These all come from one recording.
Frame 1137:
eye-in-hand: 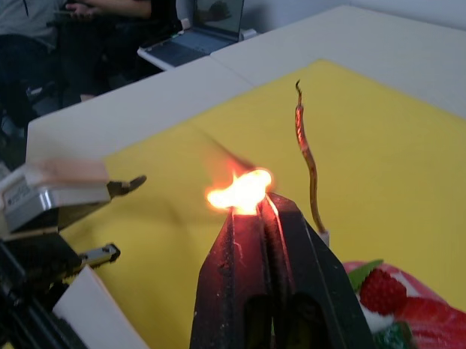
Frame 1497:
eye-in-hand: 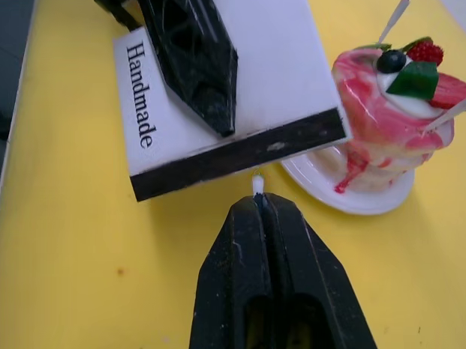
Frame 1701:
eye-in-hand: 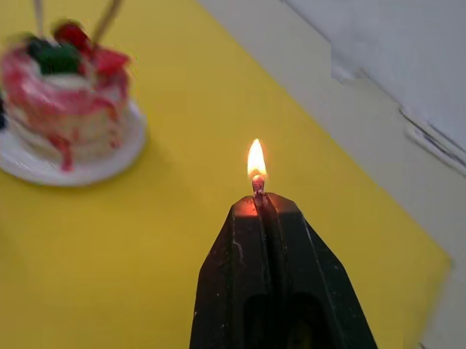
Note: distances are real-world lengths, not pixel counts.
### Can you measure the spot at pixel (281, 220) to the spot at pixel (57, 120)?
roughly 18.2 centimetres

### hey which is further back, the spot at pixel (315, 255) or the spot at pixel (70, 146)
the spot at pixel (70, 146)

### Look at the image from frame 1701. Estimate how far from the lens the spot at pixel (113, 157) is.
roughly 24.1 centimetres

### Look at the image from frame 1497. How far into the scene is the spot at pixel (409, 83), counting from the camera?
roughly 15.2 centimetres

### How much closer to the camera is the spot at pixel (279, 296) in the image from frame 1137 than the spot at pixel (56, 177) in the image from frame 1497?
9.8 centimetres

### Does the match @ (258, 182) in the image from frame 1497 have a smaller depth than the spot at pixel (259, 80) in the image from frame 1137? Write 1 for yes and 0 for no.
1

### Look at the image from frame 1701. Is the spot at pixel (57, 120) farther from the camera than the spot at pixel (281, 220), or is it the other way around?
the spot at pixel (57, 120)

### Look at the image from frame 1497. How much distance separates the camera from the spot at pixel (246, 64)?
roughly 10.5 centimetres

